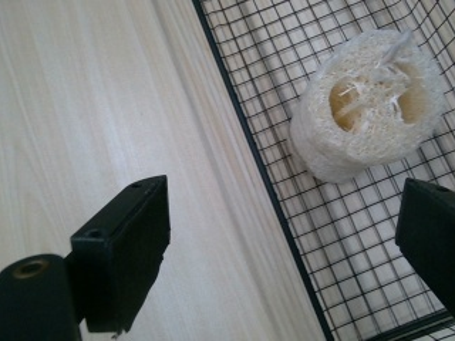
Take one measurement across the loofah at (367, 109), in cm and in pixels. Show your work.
True span: about 5.8 cm
Endpoints: (333, 54), (399, 159)
Apparent span = sqrt((399 - 333)^2 + (159 - 54)^2) = 124 px
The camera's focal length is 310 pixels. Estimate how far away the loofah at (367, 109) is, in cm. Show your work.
Depth = focal length * true span / apparent span = 310 * 5.8 / 124 = 14.5 cm
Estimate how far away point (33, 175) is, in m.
0.24
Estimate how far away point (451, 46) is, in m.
0.23
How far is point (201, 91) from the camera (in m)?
0.24
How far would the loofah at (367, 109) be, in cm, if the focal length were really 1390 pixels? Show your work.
Depth = focal length * true span / apparent span = 1390 * 5.8 / 124 = 65.0 cm
